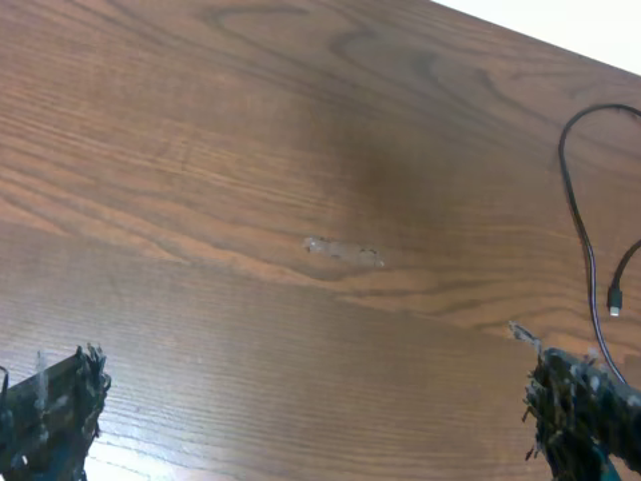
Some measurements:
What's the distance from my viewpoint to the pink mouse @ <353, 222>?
I'd need a view that shows the pink mouse, and this one doesn't.

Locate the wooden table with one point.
<285, 175>

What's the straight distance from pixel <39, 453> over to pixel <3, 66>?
42.8 cm.

